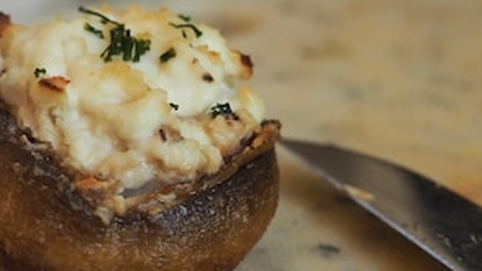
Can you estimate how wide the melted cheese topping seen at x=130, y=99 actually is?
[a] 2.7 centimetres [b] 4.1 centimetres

[b] 4.1 centimetres

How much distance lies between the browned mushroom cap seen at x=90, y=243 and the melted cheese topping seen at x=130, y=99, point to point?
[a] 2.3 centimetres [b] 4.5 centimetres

[a] 2.3 centimetres

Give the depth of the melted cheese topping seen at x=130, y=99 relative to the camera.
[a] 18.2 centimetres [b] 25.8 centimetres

[b] 25.8 centimetres

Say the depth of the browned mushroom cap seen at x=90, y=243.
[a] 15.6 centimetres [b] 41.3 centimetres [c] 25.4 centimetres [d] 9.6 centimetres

[c] 25.4 centimetres

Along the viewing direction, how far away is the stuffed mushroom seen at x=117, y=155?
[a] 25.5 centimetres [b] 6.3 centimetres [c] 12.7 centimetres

[a] 25.5 centimetres

